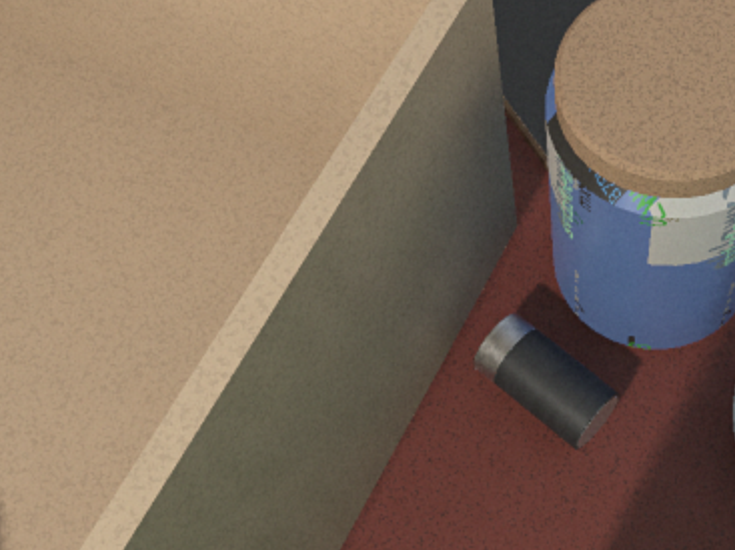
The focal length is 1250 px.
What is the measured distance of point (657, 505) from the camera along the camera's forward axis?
449 mm

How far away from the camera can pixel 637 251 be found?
39.1 cm

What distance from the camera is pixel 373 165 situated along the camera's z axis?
336 mm

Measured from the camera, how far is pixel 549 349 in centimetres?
45.5

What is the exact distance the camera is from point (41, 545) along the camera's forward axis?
0.478 meters

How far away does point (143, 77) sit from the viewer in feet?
1.794

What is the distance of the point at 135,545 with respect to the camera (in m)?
0.303

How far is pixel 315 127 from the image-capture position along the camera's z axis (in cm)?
49.7

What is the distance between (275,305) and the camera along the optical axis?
317mm
